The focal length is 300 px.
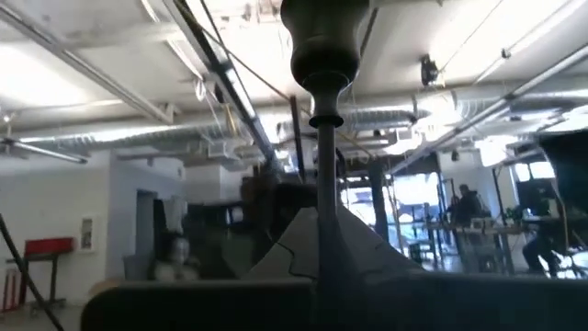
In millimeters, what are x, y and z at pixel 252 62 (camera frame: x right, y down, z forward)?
(-413, -1095, 3135)

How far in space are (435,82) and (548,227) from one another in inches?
89.70

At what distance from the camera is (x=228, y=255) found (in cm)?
18.9

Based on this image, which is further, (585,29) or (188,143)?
(188,143)

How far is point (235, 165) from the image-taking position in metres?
5.355

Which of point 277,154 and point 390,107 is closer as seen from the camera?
point 390,107

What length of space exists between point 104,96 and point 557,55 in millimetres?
5824

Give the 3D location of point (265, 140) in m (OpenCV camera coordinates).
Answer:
(-0.381, -0.387, 4.318)

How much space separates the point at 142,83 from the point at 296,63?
406.3cm

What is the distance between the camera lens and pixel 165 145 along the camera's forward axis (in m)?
4.734

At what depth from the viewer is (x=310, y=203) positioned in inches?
9.20

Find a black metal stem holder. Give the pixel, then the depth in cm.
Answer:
[323, 138], 10.4 cm

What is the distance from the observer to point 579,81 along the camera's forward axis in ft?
13.081

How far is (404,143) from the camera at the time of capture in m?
5.141

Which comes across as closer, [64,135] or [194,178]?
[64,135]

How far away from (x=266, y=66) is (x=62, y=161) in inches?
164.30

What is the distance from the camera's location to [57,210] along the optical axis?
4.816m

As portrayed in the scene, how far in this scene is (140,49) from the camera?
304.3cm
